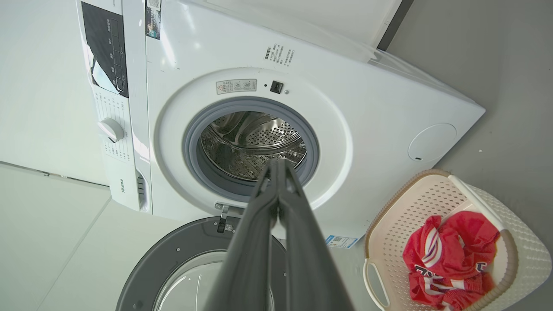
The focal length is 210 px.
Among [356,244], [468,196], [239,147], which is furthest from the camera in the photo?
[239,147]

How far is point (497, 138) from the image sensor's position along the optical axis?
43.6cm

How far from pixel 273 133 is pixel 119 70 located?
58.5 cm

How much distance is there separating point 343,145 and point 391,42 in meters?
0.662

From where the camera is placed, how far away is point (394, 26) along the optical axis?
0.850 meters

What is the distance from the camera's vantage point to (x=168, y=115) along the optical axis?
1.521 feet

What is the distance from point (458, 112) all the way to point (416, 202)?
0.705 ft

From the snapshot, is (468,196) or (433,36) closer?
(468,196)

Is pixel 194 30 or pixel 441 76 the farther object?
pixel 441 76

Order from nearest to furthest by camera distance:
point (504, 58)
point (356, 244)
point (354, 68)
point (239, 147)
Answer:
point (354, 68) → point (504, 58) → point (356, 244) → point (239, 147)

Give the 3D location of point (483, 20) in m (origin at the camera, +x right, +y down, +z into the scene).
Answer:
(0.539, -0.339, 0.515)

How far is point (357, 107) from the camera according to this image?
434 mm

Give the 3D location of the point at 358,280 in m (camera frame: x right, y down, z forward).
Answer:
(0.302, 0.460, 0.748)

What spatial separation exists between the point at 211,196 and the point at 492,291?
24.07 inches

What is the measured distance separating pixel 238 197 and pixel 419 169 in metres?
0.500

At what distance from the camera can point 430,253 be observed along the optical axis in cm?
43.0

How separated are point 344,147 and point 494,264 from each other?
0.367 m

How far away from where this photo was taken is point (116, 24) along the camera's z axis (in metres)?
0.352

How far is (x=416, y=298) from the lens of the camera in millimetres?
431

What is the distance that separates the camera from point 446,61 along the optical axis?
0.601 meters

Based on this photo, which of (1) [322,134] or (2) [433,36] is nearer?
(1) [322,134]

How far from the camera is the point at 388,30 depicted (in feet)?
2.800

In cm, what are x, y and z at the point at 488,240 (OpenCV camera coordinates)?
(41.5, 17.2, 38.8)
